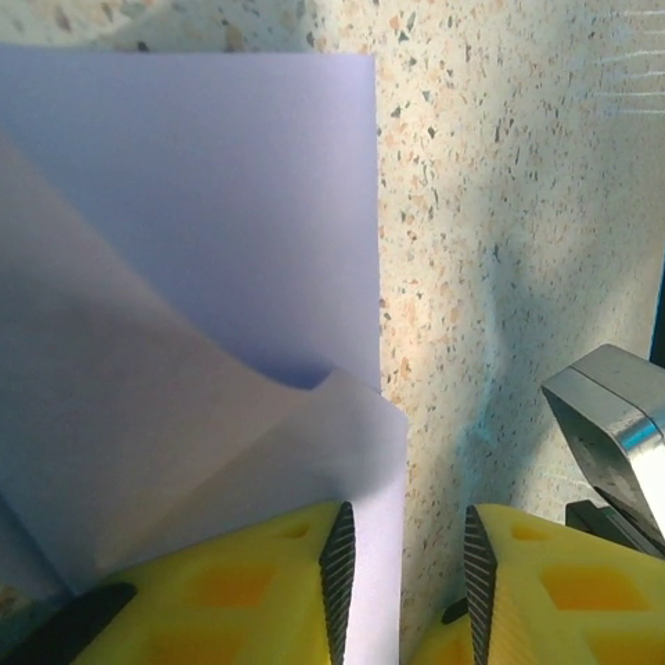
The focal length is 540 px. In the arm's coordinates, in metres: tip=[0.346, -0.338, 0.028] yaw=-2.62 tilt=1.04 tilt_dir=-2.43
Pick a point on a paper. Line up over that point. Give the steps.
Paper: at (168, 214)
Where the gripper would land: (325, 497)
Gap right in the picture ≈ -0.026 m
Gap up in the picture ≈ 0.055 m
Picture right, in the arm's axes = (cos(yaw), sin(yaw)) = (cos(-2.62), sin(-2.62)) = (-0.867, -0.498)
Picture up, in the arm's axes = (-sin(yaw), cos(yaw)) = (0.498, -0.867)
Move = gap right * picture right + gap up * picture up = -0.026 * (-0.867, -0.498) + 0.055 * (0.498, -0.867) = (0.050, -0.035) m
Goal = tip + move = (0.346, -0.338) + (0.050, -0.035) = (0.396, -0.373) m
Distance to move = sqrt(0.050^2 + (-0.035)^2) = 0.061 m
Lined up to begin with (within 0.02 m)? 0.061 >= 0.02, so no
